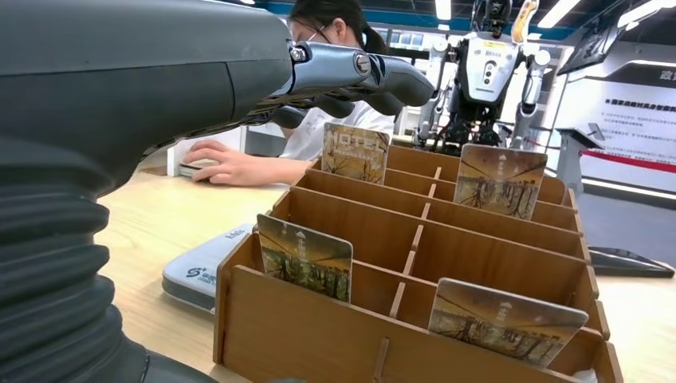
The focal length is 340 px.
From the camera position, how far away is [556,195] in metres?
0.25

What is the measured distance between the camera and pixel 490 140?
6.387ft
